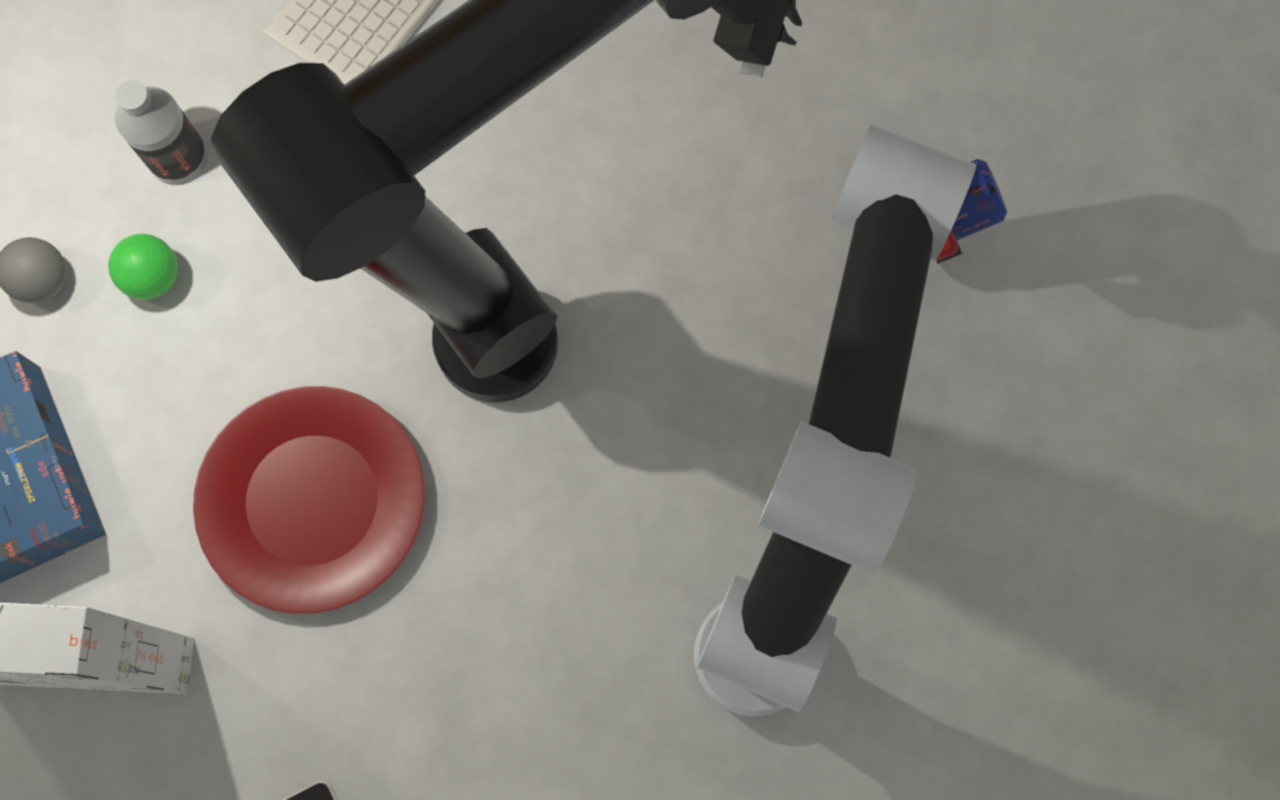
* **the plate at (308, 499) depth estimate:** 1.43 m.
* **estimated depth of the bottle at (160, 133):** 1.42 m.
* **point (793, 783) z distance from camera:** 1.37 m.
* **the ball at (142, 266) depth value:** 1.43 m.
